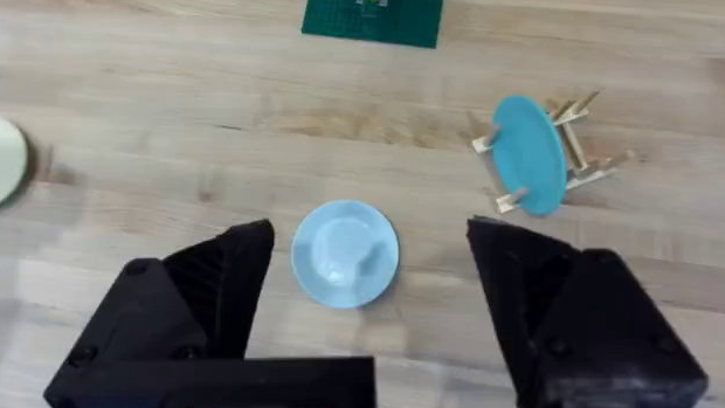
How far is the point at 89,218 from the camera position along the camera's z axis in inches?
19.50

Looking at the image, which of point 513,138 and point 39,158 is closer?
point 513,138

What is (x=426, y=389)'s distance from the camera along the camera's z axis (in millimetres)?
432

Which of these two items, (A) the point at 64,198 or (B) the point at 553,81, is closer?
(B) the point at 553,81

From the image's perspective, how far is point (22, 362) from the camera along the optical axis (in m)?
0.476

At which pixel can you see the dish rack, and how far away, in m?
[578, 145], 0.448 m

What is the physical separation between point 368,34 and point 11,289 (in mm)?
503

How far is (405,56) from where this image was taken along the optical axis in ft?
1.609

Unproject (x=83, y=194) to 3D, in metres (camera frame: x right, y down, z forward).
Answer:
(-0.324, -0.011, 0.500)

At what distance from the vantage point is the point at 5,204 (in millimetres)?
509

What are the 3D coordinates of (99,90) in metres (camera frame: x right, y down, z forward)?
(-0.319, -0.138, 0.521)

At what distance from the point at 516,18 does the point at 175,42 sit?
406mm

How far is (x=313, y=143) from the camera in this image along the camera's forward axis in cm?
48.5

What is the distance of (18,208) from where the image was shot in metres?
0.506

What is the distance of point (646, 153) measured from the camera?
44.9 centimetres

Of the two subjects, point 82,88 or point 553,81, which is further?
point 82,88

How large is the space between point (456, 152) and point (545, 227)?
0.122 meters
